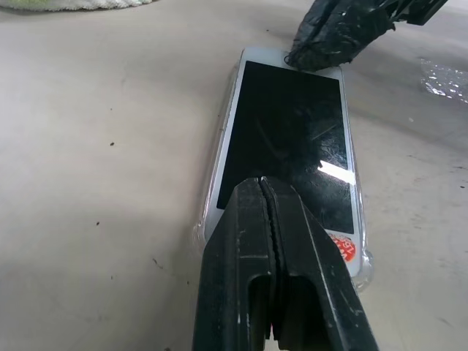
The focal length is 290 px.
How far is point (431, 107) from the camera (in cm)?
16.9
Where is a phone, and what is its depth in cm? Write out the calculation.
Position in the image: (285, 128)
Edges: (215, 146), (357, 176)
Apparent size = √((357 − 215)² + (176 − 146)²) = 145 px
True size ≈ 6.0 cm
Depth = focal length × true size ÷ apparent size = 290 × 6.0 ÷ 145 = 12.0 cm
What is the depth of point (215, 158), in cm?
11.7
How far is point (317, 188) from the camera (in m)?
0.11
